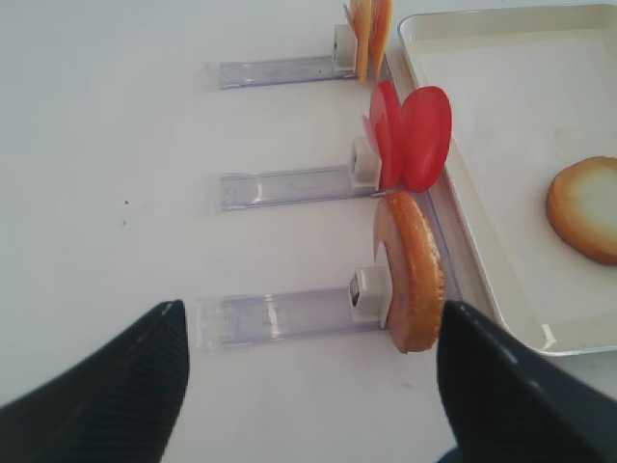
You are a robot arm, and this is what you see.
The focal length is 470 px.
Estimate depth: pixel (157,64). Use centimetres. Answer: 48.7 centimetres
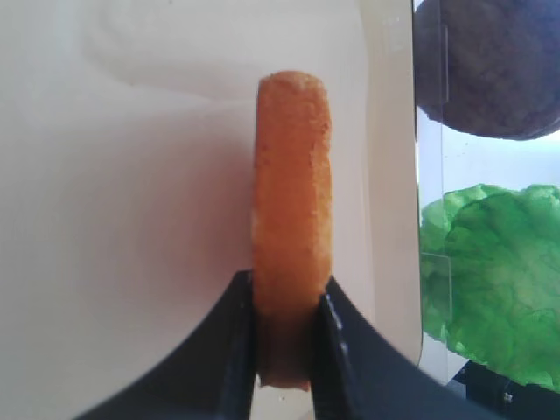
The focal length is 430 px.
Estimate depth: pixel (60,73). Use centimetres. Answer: 12.5 centimetres
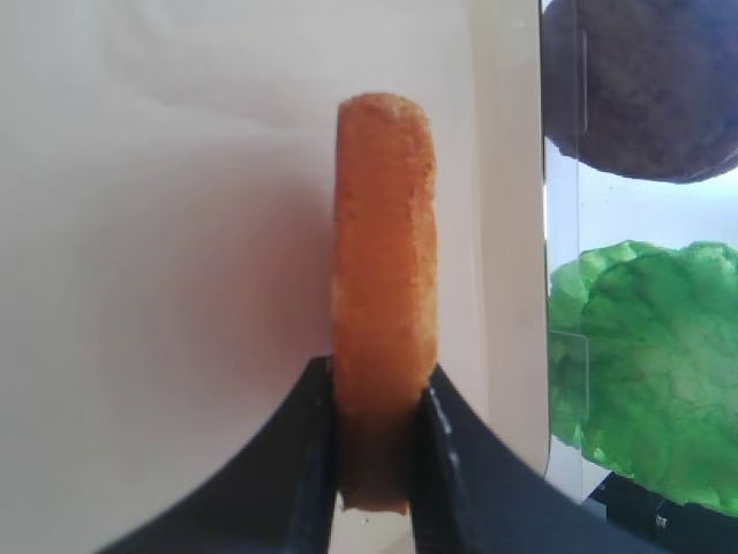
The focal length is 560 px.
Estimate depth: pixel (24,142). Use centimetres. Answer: 11.8 centimetres
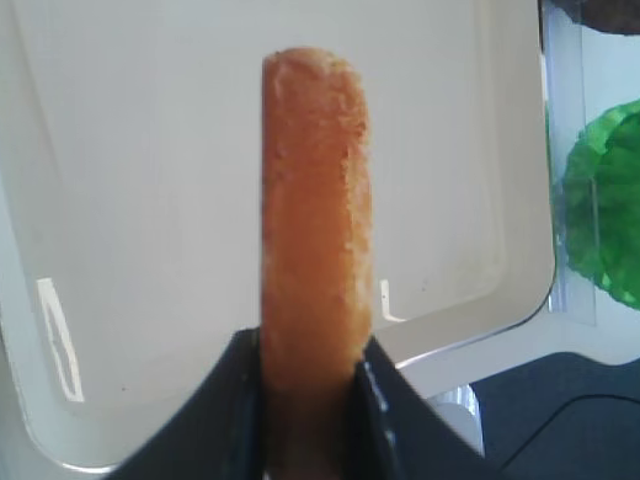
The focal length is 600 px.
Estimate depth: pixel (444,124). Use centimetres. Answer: 29.5 centimetres
